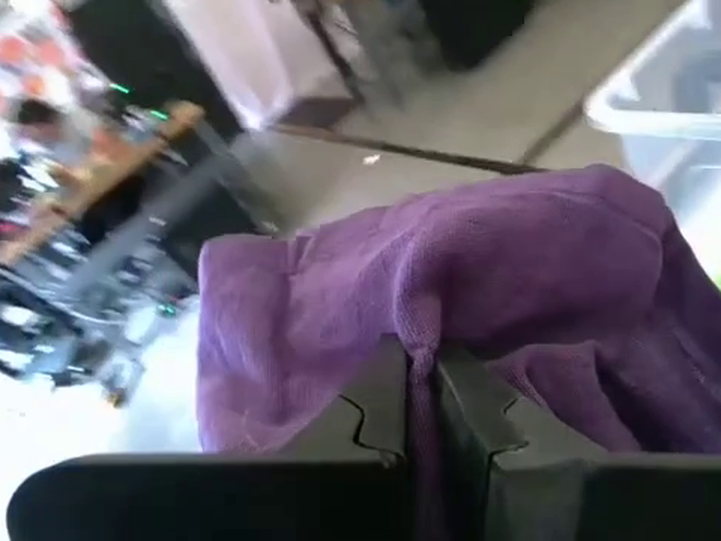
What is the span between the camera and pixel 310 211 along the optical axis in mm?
2967

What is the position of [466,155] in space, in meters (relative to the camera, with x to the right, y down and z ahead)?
(0.535, -0.577, 2.442)

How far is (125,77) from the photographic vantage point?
3.383 metres

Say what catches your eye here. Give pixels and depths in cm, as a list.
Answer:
- purple towel (413, 322): 9.9 cm

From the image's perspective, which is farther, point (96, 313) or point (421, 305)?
point (96, 313)

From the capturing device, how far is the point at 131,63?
11.252 ft

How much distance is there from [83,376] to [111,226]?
3.102 ft

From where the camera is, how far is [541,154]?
6.940 ft

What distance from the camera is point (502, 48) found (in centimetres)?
315.9

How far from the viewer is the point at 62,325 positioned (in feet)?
10.304

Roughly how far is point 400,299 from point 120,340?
3.249 m

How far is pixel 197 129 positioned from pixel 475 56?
184.5cm

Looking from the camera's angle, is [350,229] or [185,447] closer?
[350,229]

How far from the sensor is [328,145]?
11.830 feet

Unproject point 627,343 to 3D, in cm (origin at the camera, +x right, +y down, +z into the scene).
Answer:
(6.3, 1.7, 11.2)

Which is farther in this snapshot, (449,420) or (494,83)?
(494,83)

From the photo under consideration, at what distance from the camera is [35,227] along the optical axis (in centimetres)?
265.9

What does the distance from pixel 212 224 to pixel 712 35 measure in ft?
8.742
